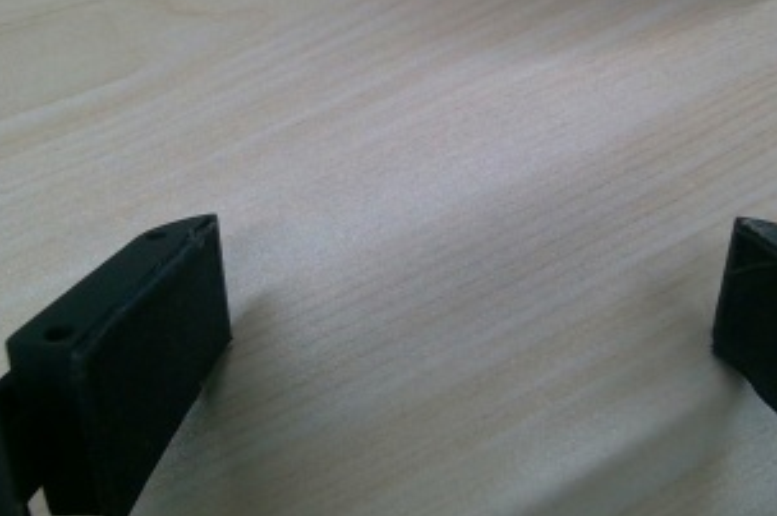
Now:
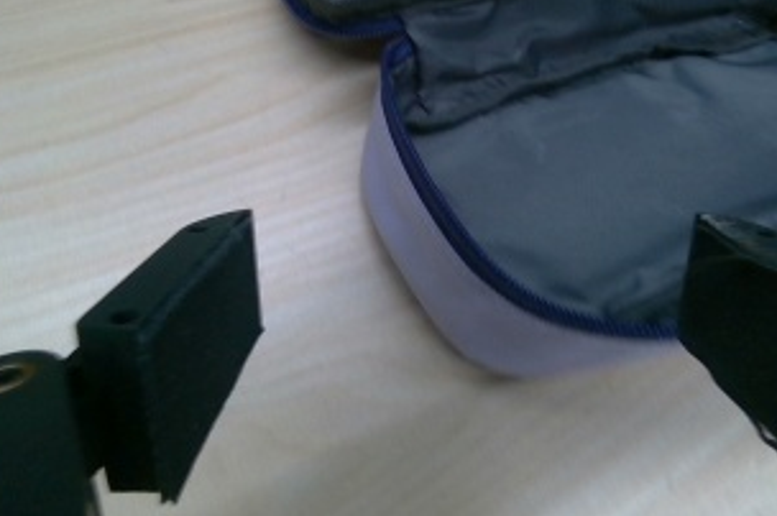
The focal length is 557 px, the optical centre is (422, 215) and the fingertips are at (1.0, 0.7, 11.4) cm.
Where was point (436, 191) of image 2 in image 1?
out of view
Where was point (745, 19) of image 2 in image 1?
out of view
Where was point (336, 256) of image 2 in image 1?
out of view
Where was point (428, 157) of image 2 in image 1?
out of view
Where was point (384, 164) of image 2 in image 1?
out of view
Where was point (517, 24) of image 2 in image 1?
out of view
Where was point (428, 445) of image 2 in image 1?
[340, 8]
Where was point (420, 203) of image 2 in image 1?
out of view
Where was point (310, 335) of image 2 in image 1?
out of view
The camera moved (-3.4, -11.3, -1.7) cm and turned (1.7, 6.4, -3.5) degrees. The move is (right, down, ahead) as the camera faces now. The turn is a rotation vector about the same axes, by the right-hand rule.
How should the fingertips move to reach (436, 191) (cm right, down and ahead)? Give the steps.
Same point in image 1: out of view, so can't triangulate
Estimated depth ≈ 14.4 cm
Right of the camera = (x - centre x) × depth / focal length = (436 - 422) × 14.4 / 557 = 0.4 cm
Down from the camera = (y - centre y) × depth / focal length = (191 - 215) × 14.4 / 557 = -0.6 cm
Offset = (right, down, depth) - fingertips = (0.4, -0.6, 14.4) - (1.0, 0.7, 11.4) = (-0.6, -1.3, 3.0) cm
Is that point where the fingertips would close? no
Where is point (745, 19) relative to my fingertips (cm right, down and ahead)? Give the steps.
Same point in image 1: out of view, so can't triangulate
Estimated depth ≈ 24.9 cm
Right of the camera ≈ 14.6 cm
Down from the camera ≈ -8.9 cm
Offset = (right, down, depth) - fingertips = (14.6, -8.9, 24.9) - (1.0, 0.7, 11.4) = (13.6, -9.6, 13.5) cm
Is that point where the fingertips would close? no
